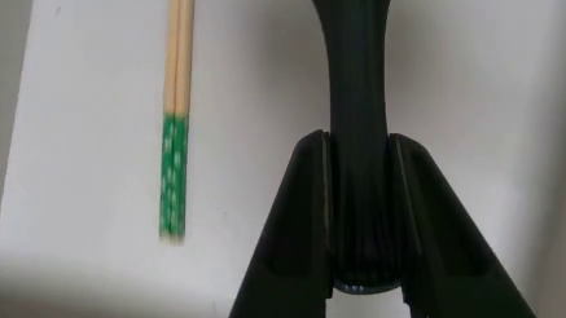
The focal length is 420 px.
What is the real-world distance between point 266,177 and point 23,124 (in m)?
0.14

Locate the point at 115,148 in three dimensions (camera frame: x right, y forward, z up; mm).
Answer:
(-95, 254, 6)

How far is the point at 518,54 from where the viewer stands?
0.720 feet

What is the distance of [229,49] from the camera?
9.45 inches

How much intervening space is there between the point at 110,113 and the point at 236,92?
73 mm

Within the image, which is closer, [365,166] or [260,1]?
[365,166]

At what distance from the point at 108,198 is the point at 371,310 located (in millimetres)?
165

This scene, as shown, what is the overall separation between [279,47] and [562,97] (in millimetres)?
160

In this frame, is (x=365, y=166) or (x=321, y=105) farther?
(x=321, y=105)

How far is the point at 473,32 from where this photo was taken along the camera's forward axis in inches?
8.73

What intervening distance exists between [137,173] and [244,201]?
63 mm

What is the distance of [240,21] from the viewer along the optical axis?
238mm

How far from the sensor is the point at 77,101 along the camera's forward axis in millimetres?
253

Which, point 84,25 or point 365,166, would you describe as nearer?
point 365,166

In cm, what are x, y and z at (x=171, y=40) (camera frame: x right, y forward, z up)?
(-6.1, 24.2, 6.6)

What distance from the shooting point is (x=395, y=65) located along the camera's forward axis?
0.23 m

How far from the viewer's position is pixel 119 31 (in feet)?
0.81

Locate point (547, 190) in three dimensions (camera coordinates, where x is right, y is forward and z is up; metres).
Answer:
(0.149, 0.223, -0.018)

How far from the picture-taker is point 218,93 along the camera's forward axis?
24.3cm

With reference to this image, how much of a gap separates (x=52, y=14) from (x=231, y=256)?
169 mm

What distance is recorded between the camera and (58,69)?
252 millimetres
